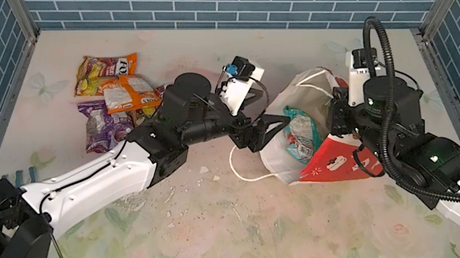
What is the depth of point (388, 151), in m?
0.55
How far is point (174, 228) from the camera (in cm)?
87.4
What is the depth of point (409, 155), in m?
0.55
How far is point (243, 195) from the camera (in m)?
0.92
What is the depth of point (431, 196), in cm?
52.6
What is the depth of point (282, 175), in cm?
84.7
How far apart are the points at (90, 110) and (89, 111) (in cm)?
0.3
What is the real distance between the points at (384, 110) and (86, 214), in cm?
40.9
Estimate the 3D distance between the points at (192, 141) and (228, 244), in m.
0.31
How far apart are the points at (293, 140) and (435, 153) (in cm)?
35.5
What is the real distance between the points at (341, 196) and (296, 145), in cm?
17.4
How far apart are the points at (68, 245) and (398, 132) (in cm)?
67.9
